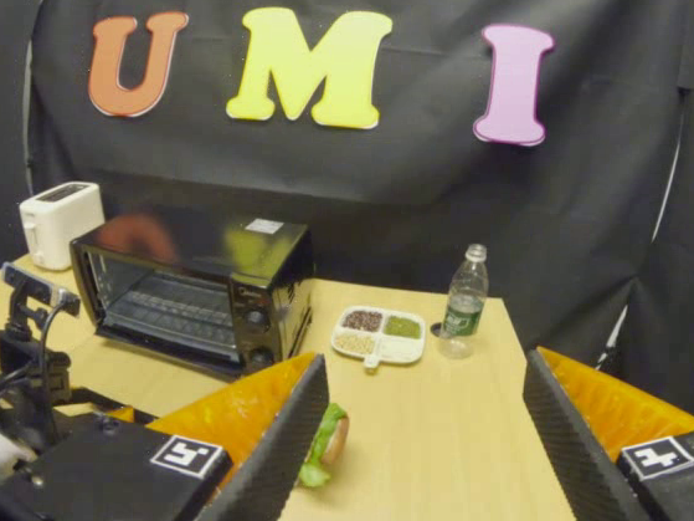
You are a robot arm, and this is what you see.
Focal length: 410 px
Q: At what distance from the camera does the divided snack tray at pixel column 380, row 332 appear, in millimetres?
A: 697 millimetres
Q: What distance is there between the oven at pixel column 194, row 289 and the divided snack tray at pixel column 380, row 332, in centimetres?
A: 34.2 centimetres
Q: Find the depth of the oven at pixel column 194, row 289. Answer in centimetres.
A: 68.3 centimetres
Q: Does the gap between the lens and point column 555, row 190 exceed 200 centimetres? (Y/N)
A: N
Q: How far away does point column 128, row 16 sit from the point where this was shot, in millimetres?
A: 762 millimetres
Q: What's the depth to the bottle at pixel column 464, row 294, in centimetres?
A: 62.3 centimetres
